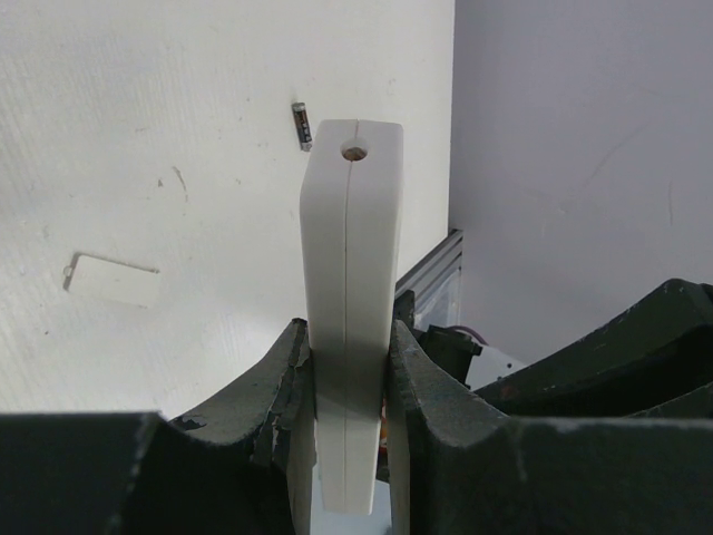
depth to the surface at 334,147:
10.0 centimetres.
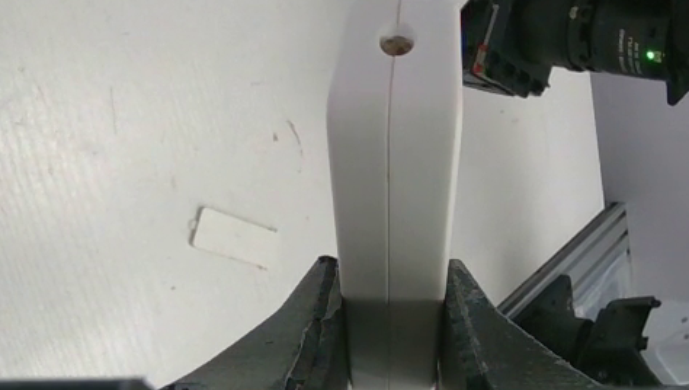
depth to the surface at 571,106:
72.1 centimetres.
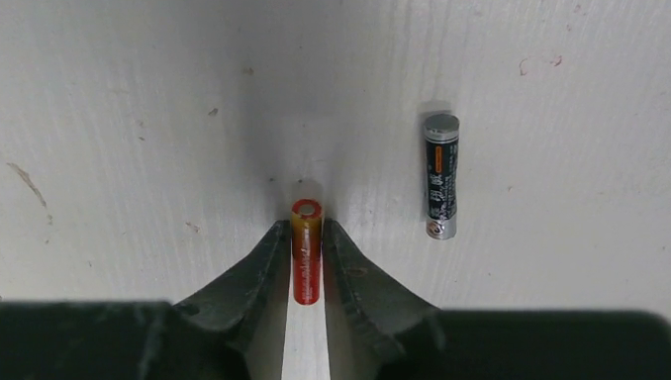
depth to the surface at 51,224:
14.8 centimetres.
